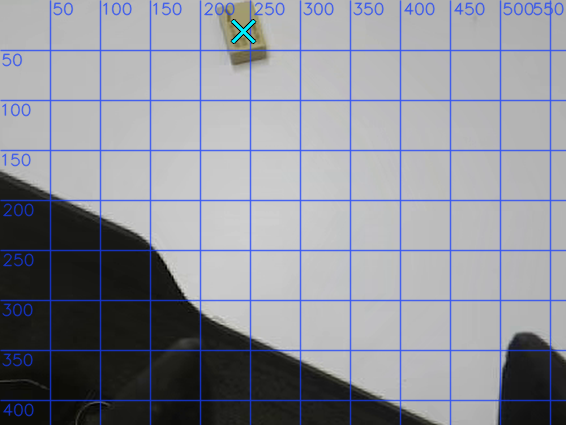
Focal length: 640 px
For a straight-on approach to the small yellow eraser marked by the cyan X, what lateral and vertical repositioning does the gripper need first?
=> Left: 6.1cm / up: 3.6cm
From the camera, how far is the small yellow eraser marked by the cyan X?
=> 35.8cm
